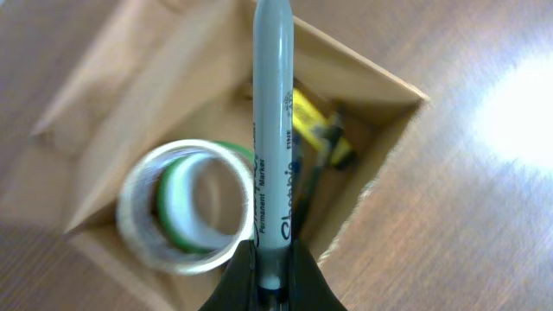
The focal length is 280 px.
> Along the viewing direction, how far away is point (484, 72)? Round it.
approx. 25cm
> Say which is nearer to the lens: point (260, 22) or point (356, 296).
point (260, 22)
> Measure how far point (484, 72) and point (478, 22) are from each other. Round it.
approx. 5cm
